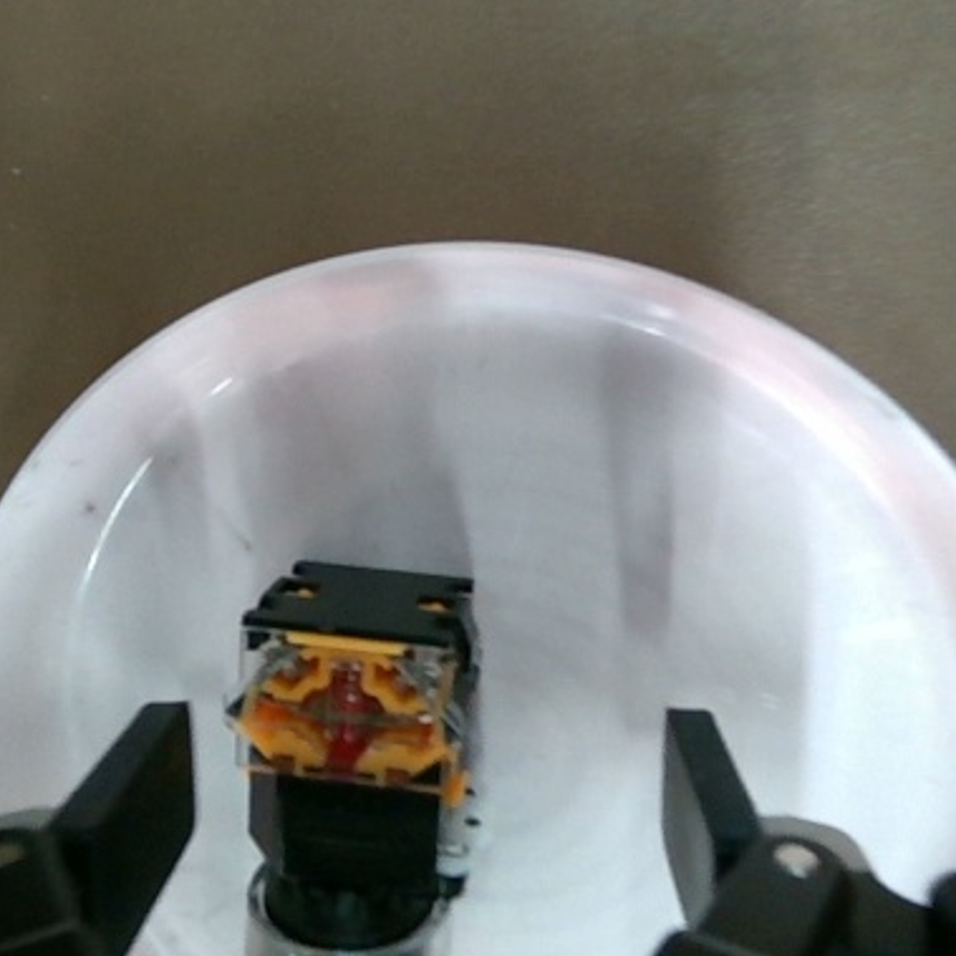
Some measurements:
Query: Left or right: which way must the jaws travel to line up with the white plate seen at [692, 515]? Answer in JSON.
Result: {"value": "right"}
